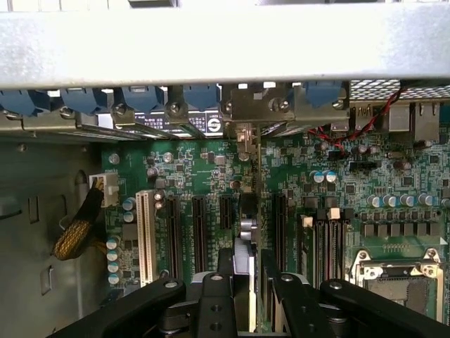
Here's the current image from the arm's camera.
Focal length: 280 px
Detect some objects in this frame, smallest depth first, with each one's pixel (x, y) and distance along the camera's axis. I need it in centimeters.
1. white power connector: [110, 179]; 20.0 cm
2. white pci slot: [144, 198]; 20.3 cm
3. cylindrical capacitor: [361, 149]; 20.3 cm
4. cylindrical capacitor: [330, 176]; 20.7 cm
5. cylindrical capacitor: [159, 195]; 20.7 cm
6. cylindrical capacitor: [317, 177]; 20.8 cm
7. cylindrical capacitor: [323, 146]; 20.8 cm
8. cylindrical capacitor: [389, 201]; 20.8 cm
9. black expansion slot: [226, 201]; 20.9 cm
10. black expansion slot: [279, 200]; 20.9 cm
11. cylindrical capacitor: [406, 200]; 20.9 cm
12. cylindrical capacitor: [425, 199]; 20.9 cm
13. black expansion slot: [200, 224]; 20.9 cm
14. cylindrical capacitor: [373, 201]; 21.0 cm
15. cylindrical capacitor: [129, 204]; 21.0 cm
16. cylindrical capacitor: [129, 217]; 21.0 cm
17. black expansion slot: [173, 220]; 21.1 cm
18. cylindrical capacitor: [152, 172]; 21.1 cm
19. cylindrical capacitor: [112, 242]; 21.1 cm
20. green motherboard: [372, 215]; 21.7 cm

